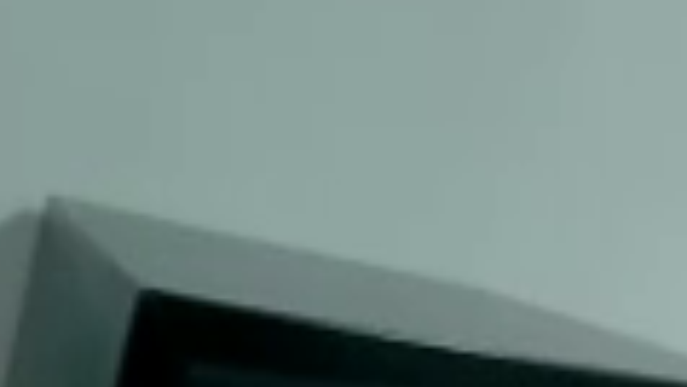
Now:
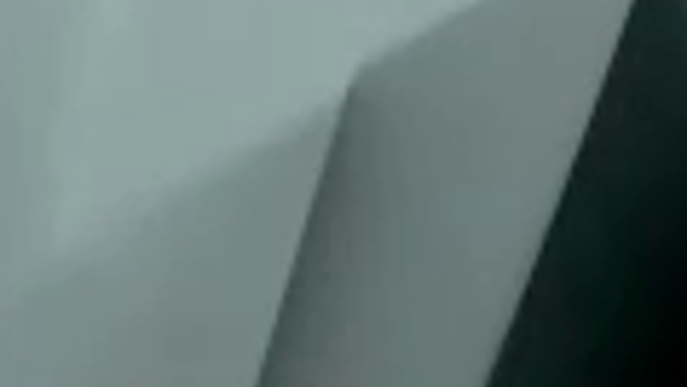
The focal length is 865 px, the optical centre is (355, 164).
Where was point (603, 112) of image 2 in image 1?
out of view
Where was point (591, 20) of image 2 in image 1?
out of view
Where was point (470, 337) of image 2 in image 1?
out of view
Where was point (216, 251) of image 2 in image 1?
out of view
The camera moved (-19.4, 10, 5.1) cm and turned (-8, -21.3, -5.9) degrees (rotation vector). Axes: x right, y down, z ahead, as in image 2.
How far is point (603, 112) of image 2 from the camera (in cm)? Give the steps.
Match in image 1: out of view, so can't triangulate
Depth by eye ~ 57.6 cm
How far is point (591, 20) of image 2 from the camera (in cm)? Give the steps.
Match in image 1: out of view, so can't triangulate
Depth by eye ~ 57.9 cm
